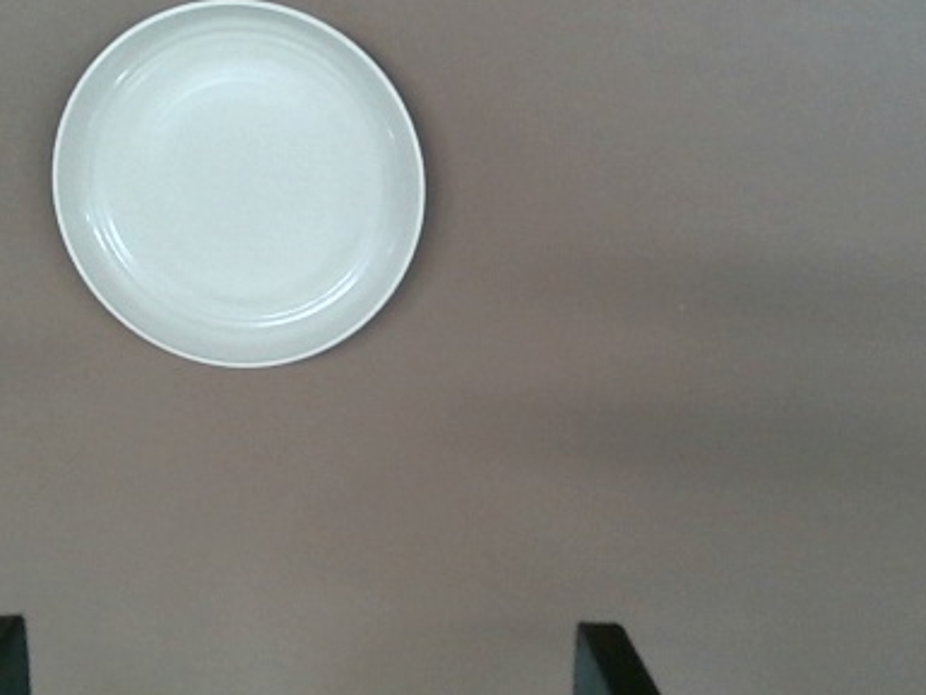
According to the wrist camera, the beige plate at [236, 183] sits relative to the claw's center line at 3 inches up.
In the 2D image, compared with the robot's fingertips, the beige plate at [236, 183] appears higher.
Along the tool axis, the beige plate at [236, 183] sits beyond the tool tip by 14 inches.
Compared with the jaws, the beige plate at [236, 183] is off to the left.
